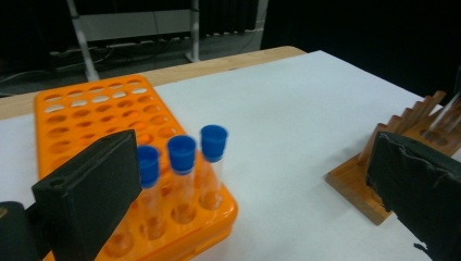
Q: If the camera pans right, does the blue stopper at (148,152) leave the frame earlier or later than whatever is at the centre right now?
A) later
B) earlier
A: B) earlier
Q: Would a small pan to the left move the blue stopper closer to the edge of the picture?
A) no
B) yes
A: A) no
